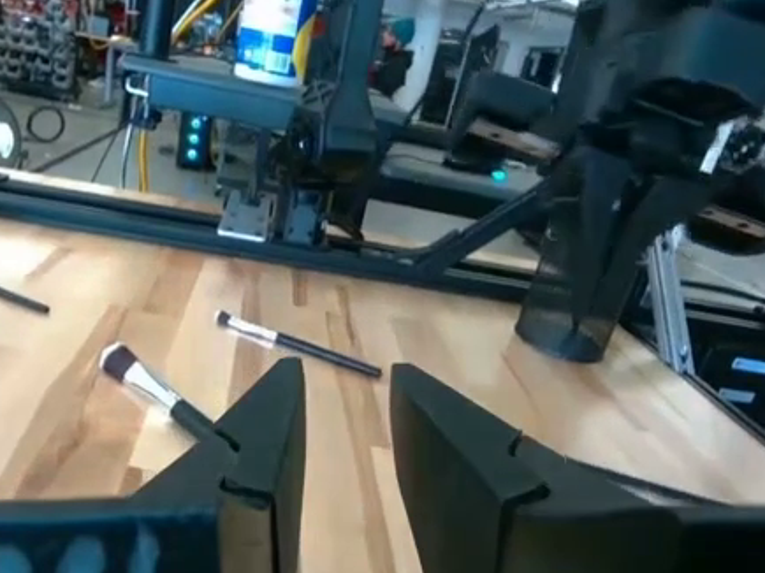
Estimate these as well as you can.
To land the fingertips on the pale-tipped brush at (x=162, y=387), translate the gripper 9.7 centimeters left, 12.2 centimeters down and 21.0 centimeters forward.
